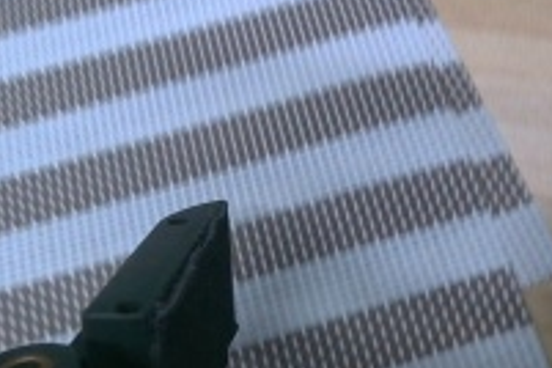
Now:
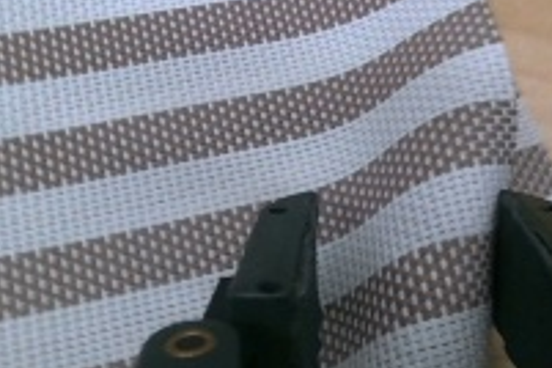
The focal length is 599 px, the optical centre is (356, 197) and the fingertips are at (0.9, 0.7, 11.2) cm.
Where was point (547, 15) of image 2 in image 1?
[523, 8]
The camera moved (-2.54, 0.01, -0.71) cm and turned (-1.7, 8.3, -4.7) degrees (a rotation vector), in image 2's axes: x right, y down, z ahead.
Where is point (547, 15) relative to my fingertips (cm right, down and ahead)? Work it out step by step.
Match in image 1: (523, 8)
Lens distortion: small
Without the rotation = (523, 8) rotated by (1.7, -8.3, 4.7) degrees = (449, 5)
Shift in x = 449 − 547 = -98 px
Pixels from centre = 449 − 356 = 93 px
Depth = (focal length × move right − pixels from centre × move ahead) ÷ shift = (599 × (-2.54) − 93 × (-0.71)) ÷ (-98) = (-1521.46 − (-66.03)) ÷ (-98) = -1455.43 ÷ (-98) = 14.9 cm
Right of the camera = (x − centre x) × depth ÷ focal length = (547 − 356) × 14.9 ÷ 599 = 4.8 cm
Down from the camera = (y − centre y) × depth ÷ focal length = (15 − 197) × 14.9 ÷ 599 = -4.5 cm
From the fingertips = (right, down, depth) − fingertips = (4.8, -4.5, 14.9) − (0.9, 0.7, 11.2) = (3.9, -5.2, 3.7) cm
Between the fingers? no
